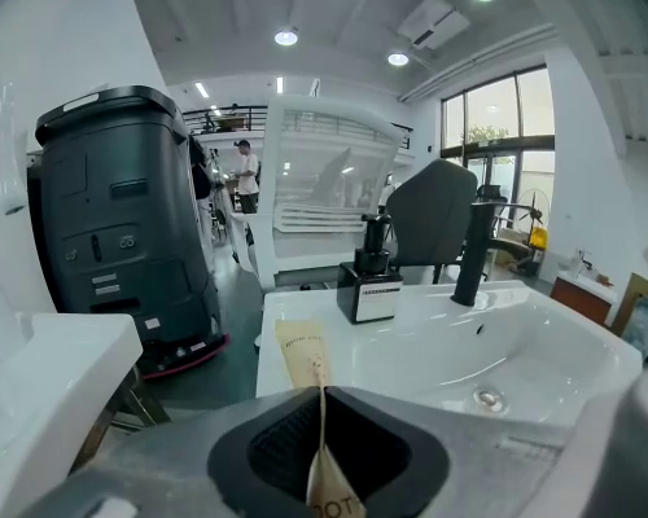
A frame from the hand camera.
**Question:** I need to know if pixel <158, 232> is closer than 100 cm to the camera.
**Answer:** Yep.

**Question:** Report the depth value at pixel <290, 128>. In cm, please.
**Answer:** Approx. 45.8 cm.

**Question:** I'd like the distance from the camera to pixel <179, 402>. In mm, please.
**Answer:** Approx. 461 mm.

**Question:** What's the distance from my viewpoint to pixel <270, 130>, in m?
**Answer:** Approx. 0.443 m.

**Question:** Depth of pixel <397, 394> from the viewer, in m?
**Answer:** Approx. 0.141 m.

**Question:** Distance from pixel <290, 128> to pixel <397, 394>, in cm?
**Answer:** Approx. 57.0 cm.

